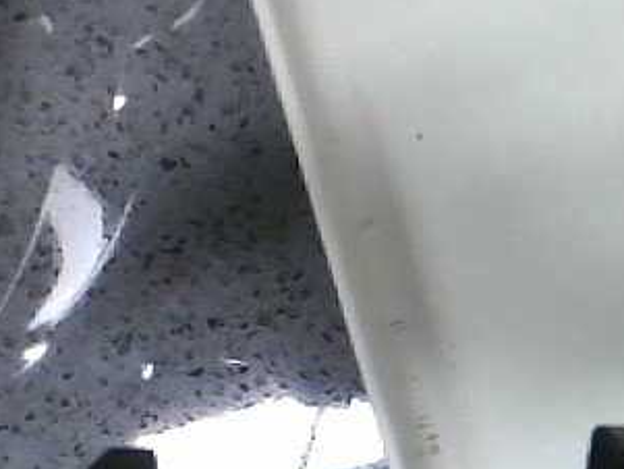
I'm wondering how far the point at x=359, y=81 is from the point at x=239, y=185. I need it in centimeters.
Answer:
3.4
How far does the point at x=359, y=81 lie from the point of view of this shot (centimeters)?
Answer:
20.7
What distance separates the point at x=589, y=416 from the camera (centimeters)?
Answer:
20.5
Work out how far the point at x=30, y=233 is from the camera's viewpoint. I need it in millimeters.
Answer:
224
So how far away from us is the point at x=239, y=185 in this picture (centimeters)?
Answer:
21.7
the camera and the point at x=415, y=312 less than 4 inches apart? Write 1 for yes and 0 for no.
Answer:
0
